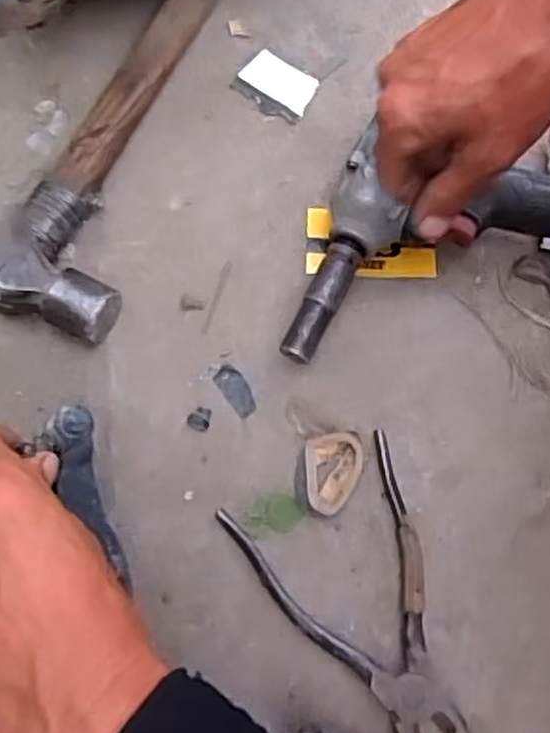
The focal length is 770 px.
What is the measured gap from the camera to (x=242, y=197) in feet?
1.75

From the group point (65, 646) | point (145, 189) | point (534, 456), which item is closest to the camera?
point (65, 646)

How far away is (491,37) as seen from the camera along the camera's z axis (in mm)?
338

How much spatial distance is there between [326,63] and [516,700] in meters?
0.44

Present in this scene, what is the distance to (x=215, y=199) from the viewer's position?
0.53 metres

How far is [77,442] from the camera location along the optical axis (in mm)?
380

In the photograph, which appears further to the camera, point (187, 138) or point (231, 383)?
point (187, 138)

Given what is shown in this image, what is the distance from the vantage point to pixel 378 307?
51.2cm

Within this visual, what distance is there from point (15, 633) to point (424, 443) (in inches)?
11.06

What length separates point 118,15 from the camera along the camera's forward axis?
1.883 ft

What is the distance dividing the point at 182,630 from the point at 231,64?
0.39 meters

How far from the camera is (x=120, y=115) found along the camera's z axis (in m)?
0.52

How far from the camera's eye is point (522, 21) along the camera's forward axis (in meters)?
0.33

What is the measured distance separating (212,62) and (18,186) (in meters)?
0.17

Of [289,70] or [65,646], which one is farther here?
[289,70]

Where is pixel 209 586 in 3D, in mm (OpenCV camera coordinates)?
(-38, 130, 463)

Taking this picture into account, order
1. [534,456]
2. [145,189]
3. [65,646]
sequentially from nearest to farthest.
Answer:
[65,646]
[534,456]
[145,189]

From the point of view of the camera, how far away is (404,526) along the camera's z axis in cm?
46.0

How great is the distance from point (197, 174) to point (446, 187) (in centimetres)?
20.7

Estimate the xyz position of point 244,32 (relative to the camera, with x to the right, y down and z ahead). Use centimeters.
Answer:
(-2.3, -25.3, 57.3)

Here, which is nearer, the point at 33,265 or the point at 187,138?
the point at 33,265

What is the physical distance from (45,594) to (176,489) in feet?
0.64

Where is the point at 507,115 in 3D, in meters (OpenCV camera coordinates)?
(0.107, -0.116, 0.349)
